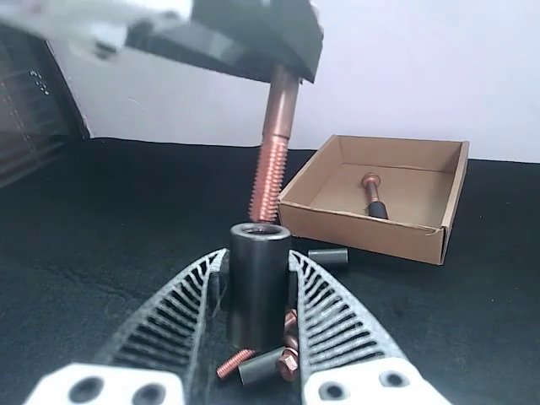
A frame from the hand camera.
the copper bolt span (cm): 4.7
